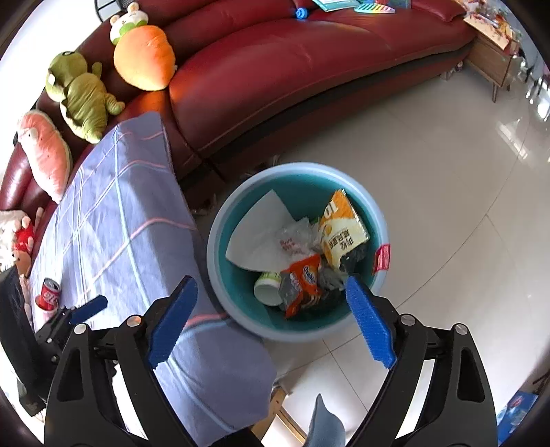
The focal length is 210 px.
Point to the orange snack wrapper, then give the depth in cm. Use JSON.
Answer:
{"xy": [304, 280], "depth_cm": 30.3}

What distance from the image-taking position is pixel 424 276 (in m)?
0.53

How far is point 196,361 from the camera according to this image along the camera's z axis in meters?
0.17

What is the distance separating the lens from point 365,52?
0.44 m

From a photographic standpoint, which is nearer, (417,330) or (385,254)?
(417,330)

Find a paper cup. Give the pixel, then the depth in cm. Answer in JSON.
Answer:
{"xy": [268, 292], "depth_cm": 32.2}

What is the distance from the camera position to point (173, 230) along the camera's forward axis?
0.27 m

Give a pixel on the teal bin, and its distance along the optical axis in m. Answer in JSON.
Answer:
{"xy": [335, 322], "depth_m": 0.210}

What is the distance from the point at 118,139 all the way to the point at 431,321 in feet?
3.36

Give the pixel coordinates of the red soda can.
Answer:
(48,294)

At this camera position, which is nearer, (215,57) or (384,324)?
(384,324)

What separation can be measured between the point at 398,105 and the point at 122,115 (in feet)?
3.96

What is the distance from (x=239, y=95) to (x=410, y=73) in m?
0.73

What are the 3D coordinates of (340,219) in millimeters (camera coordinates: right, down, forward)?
(91, -4, 271)

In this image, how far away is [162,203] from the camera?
0.991 ft

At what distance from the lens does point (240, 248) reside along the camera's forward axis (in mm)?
325

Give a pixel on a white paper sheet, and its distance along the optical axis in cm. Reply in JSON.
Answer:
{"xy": [261, 233], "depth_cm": 35.5}

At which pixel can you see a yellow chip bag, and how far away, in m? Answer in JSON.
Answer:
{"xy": [340, 229], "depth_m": 0.267}

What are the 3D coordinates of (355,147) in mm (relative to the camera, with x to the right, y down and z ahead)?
(331, -294, 751)

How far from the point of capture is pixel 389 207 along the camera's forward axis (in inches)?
25.33

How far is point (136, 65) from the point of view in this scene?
506mm

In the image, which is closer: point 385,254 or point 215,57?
point 385,254

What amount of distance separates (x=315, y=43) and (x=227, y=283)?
0.64 m
